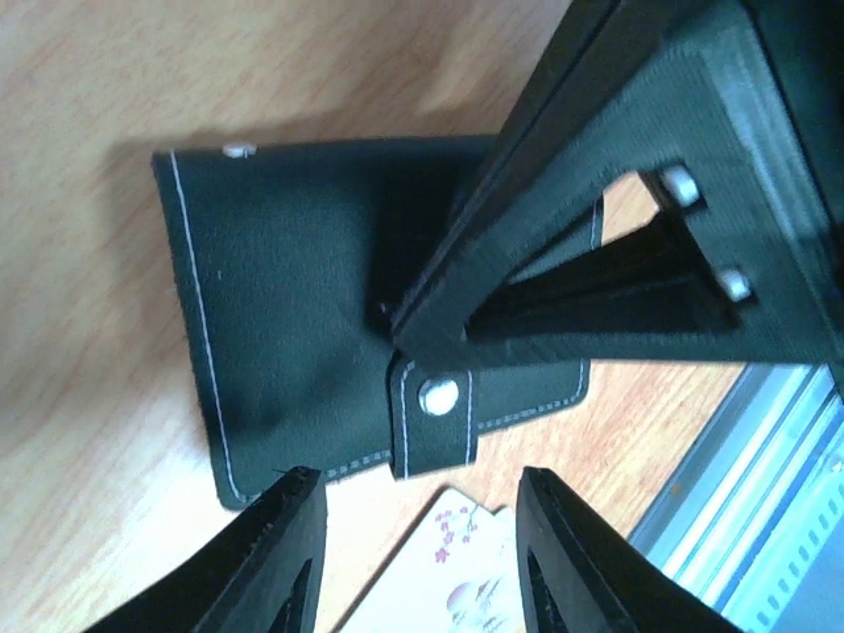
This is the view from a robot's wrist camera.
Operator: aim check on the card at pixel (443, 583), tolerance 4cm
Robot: no
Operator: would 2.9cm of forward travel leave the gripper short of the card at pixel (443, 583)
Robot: yes
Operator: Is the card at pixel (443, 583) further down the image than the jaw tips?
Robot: yes
